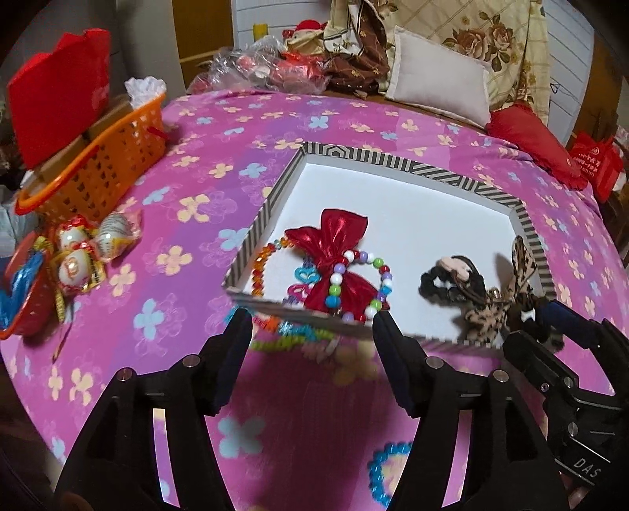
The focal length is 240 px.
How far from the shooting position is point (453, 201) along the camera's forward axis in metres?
0.286

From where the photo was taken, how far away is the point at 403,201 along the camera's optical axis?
0.926ft

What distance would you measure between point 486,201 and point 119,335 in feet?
1.584

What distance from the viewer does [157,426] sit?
5.22 inches

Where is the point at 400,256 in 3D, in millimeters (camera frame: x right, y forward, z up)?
(91, 233, 0)

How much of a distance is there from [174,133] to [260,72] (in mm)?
461

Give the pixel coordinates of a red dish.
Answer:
(28,299)

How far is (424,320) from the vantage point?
19.3cm

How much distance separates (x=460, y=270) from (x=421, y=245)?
0.175 feet

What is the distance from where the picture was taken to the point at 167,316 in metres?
0.195

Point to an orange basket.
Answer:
(102, 157)

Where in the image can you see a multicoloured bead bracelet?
(376,275)

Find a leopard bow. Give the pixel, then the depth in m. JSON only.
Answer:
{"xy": [507, 299], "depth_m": 0.178}

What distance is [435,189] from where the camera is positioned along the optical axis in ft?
0.970

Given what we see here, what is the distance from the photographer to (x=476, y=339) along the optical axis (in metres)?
0.159

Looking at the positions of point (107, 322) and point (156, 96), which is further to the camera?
point (156, 96)

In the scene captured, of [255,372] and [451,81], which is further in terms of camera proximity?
[451,81]

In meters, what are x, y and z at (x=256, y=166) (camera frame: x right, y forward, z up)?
(-0.079, 0.333, 0.134)

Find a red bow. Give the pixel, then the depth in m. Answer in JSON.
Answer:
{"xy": [338, 252], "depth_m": 0.208}

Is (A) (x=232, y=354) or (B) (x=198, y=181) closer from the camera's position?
(A) (x=232, y=354)

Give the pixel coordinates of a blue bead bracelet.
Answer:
(383,476)

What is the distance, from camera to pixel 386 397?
0.515 feet

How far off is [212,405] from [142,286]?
0.211 metres
